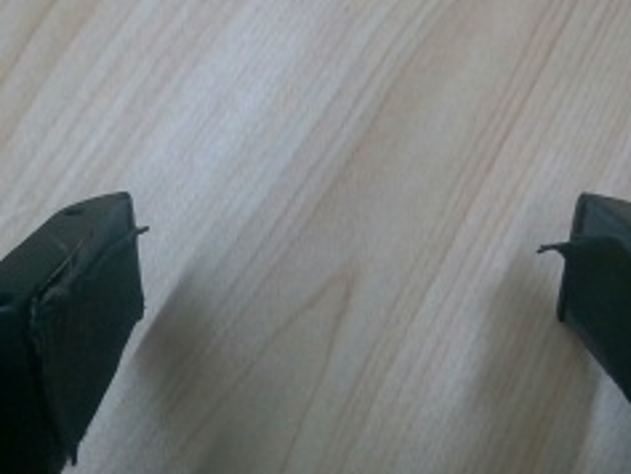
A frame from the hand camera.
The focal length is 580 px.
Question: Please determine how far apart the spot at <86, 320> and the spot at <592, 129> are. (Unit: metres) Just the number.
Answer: 0.103

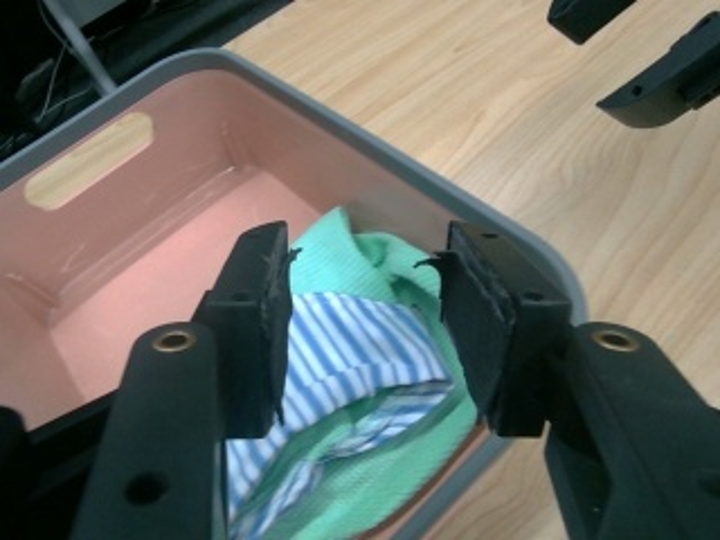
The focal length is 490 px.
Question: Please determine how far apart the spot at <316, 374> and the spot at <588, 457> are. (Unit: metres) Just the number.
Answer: 0.159

